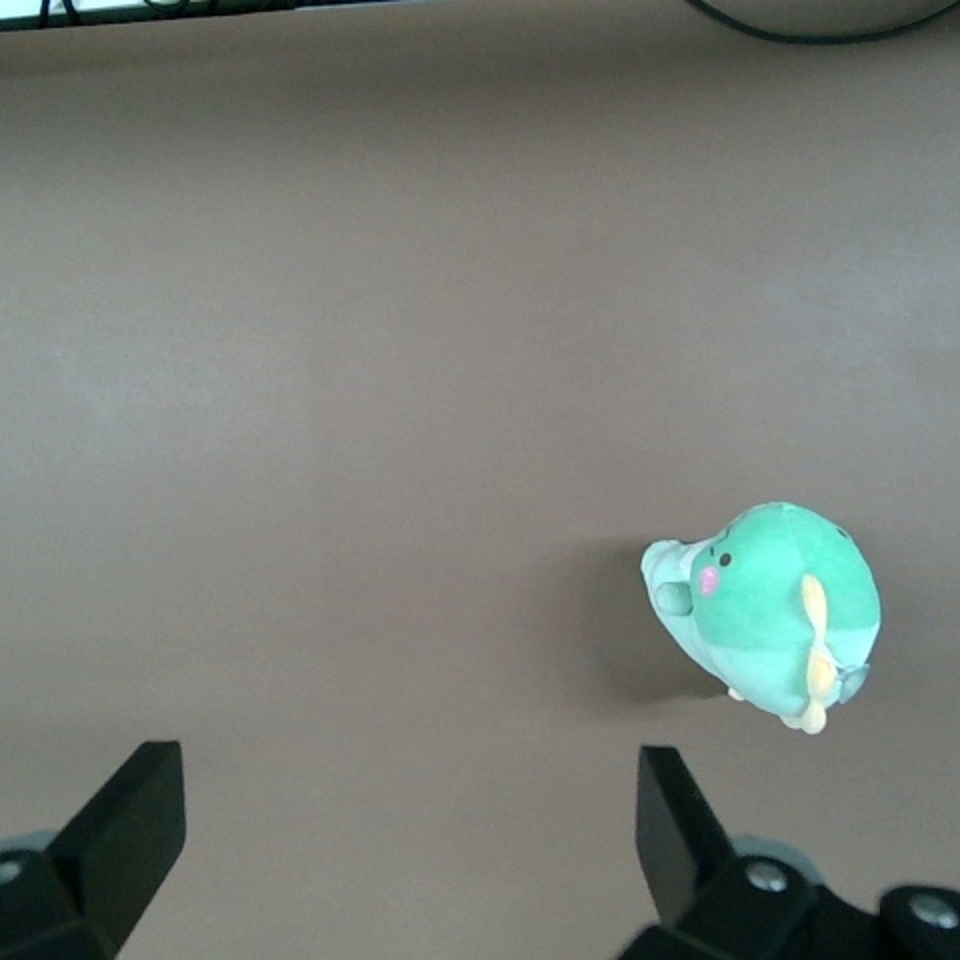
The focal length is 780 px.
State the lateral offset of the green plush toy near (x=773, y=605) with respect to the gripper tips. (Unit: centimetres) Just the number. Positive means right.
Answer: +18.1
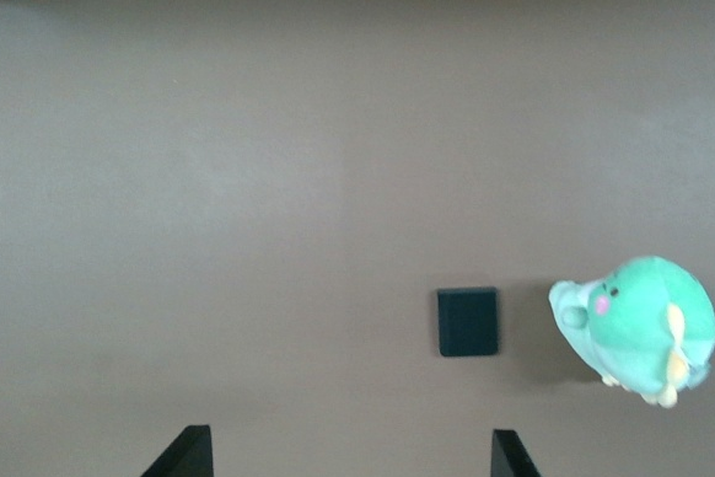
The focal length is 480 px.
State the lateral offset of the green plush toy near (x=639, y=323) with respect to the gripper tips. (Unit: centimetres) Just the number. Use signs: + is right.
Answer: +23.0
